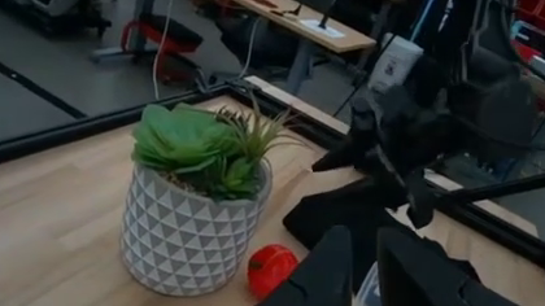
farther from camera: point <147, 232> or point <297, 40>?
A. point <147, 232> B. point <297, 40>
B
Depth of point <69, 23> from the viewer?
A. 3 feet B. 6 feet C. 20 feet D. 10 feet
D
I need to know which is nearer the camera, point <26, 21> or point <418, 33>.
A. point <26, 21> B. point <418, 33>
A
